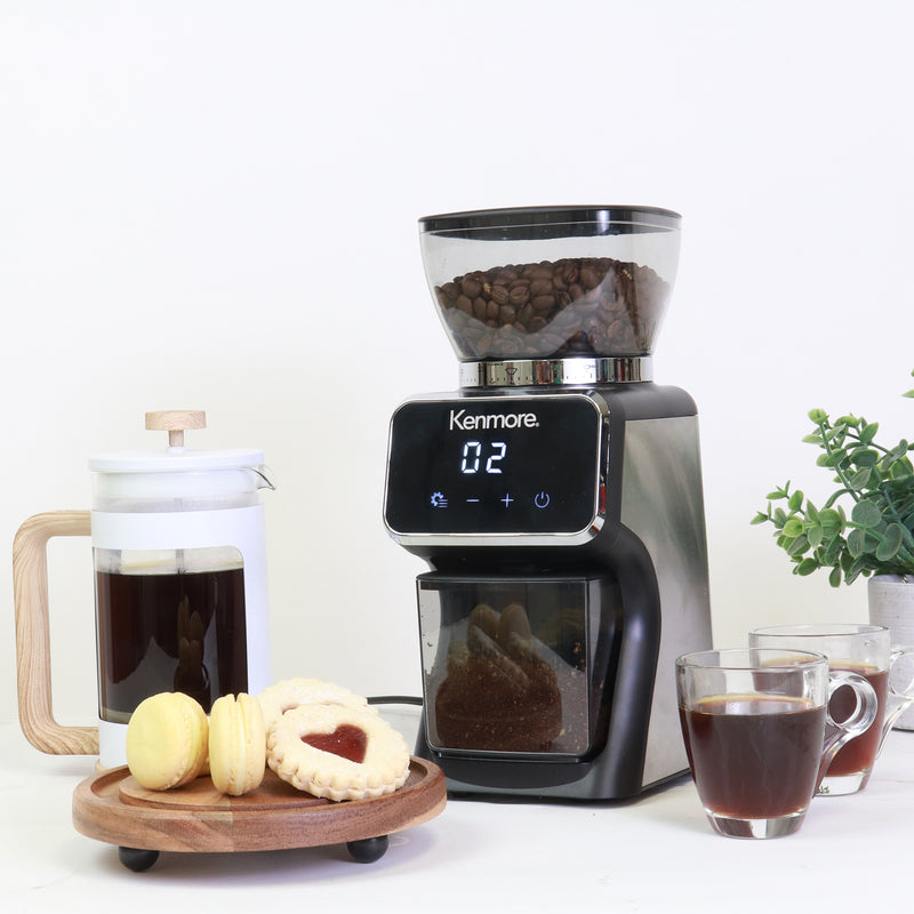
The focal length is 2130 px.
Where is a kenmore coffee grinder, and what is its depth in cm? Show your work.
Pixel: (553, 504)
Opposite edges: (548, 211), (558, 796)
Size in pixels = √((558 - 548)² + (796 - 211)²) = 585 px
Real size ≈ 34.7 cm
Depth = focal length × real size / size in pixels = 2130 × 34.7 / 585 = 126.3 cm
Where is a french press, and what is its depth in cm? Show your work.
Pixel: (153, 586)
Opposite edges: (71, 751), (229, 449)
Size in pixels = √((229 - 71)² + (751 - 449)²) = 341 px
Real size ≈ 20.9 cm
Depth = focal length × real size / size in pixels = 2130 × 20.9 / 341 = 130.5 cm
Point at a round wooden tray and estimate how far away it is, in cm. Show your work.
Pixel: (248, 815)
Opposite edges: (73, 818), (443, 808)
Size in pixels = √((443 - 73)² + (818 - 808)²) = 370 px
Real size ≈ 19.2 cm
Depth = focal length × real size / size in pixels = 2130 × 19.2 / 370 = 110.5 cm
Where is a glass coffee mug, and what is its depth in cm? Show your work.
Pixel: (763, 732)
Opposite edges: (727, 835), (793, 650)
Size in pixels = √((793 - 727)² + (835 - 650)²) = 196 px
Real size ≈ 10.5 cm
Depth = focal length × real size / size in pixels = 2130 × 10.5 / 196 = 114.1 cm
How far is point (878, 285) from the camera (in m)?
1.677
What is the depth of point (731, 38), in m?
1.677
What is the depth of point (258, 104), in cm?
170.4
